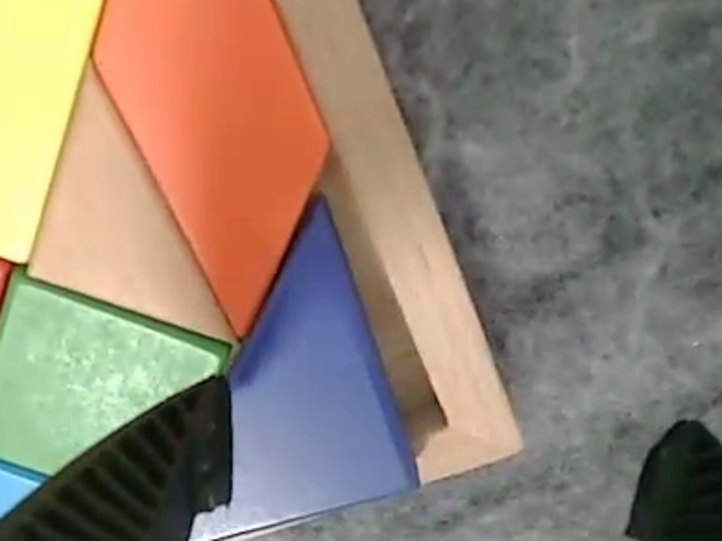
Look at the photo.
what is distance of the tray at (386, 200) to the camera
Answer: Close to 5.1 inches.
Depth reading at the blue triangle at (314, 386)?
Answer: Close to 5.5 inches.
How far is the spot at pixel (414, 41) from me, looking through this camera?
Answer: Roughly 5.1 inches from the viewpoint.
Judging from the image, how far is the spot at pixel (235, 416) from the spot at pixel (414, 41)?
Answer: Straight line: 2.7 inches.
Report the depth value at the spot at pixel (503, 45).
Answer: 5.1 inches, roughly.
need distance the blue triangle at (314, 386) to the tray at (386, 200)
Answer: It's about 1.3 inches.
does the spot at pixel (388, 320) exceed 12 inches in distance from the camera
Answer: no
